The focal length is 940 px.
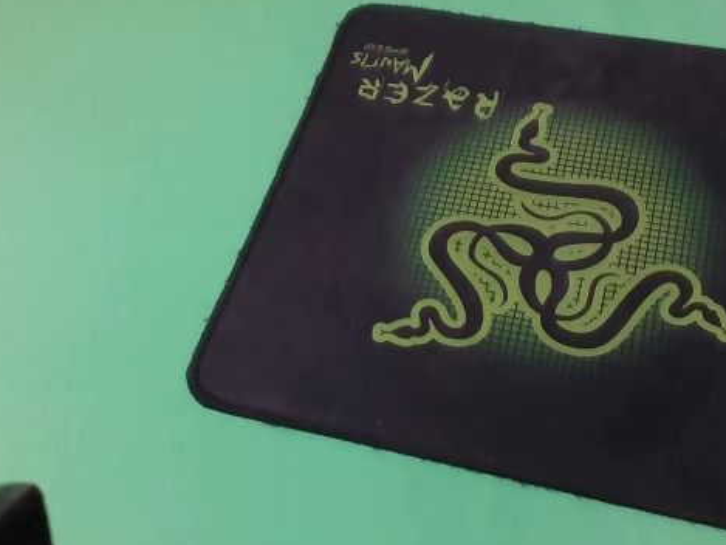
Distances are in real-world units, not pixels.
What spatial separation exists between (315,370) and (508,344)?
0.272 ft

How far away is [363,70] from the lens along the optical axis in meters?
0.492

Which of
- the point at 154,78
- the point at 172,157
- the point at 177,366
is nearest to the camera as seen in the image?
the point at 177,366

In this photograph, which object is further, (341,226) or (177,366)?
(341,226)

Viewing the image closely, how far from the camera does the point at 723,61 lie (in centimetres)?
47.1

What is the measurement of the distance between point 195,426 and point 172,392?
20mm

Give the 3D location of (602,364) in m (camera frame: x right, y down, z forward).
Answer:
(0.100, 0.038, 0.385)

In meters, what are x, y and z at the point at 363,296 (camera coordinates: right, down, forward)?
(0.000, 0.011, 0.415)

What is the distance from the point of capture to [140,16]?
52.9cm

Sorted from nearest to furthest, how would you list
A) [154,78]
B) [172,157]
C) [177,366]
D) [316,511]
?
[316,511] → [177,366] → [172,157] → [154,78]

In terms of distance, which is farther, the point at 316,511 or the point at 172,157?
the point at 172,157

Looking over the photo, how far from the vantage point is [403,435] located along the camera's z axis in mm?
377

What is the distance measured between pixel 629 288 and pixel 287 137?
0.602 ft

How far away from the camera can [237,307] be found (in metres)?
0.419

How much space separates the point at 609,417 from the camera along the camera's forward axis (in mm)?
372

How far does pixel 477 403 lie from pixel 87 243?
0.650 feet

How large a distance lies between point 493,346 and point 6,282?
8.77 inches

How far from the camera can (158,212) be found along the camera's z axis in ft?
1.487

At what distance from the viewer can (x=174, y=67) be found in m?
0.505

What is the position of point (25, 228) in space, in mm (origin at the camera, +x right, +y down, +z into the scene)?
(-159, -20, 455)

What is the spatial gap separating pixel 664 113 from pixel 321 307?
0.194 metres

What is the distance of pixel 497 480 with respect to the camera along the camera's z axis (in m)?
0.363

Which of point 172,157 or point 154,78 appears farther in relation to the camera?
point 154,78
